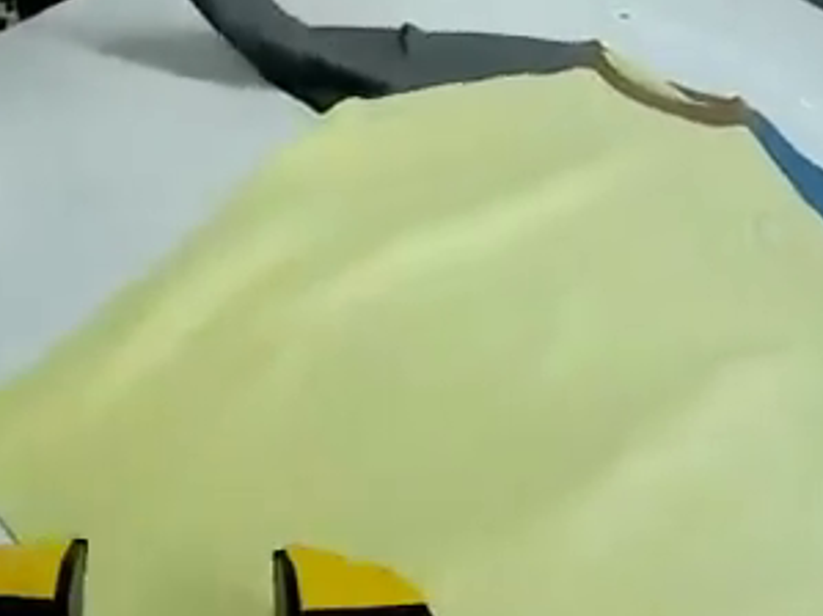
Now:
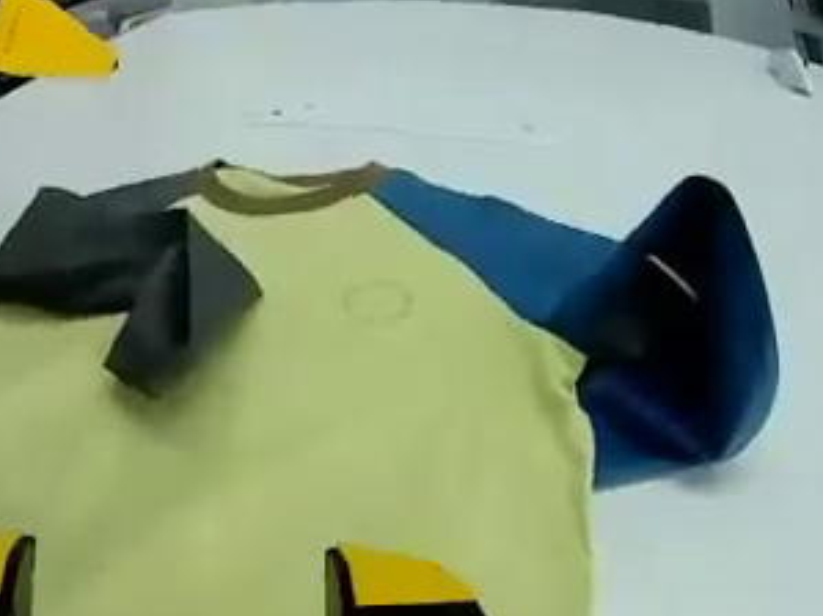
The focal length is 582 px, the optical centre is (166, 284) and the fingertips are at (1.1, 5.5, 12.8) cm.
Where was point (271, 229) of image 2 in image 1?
[663, 127]
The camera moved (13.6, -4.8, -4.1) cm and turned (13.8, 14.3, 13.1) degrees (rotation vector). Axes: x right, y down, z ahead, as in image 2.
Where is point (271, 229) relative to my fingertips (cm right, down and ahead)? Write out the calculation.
Same point in image 1: (663, 127)
Lens distortion: too large to triangulate
Depth by eye ~ 35.3 cm
Right of the camera = (x - centre x) * depth / focal length = (271 - 166) * 35.3 / 582 = 6.4 cm
Down from the camera = (y - centre y) * depth / focal length = (229 - 284) * 35.3 / 582 = -3.3 cm
From the fingertips = (right, down, depth) - fingertips = (6.4, -3.3, 35.3) - (1.1, 5.5, 12.8) = (5.3, -8.8, 22.5) cm
Between the fingers? no
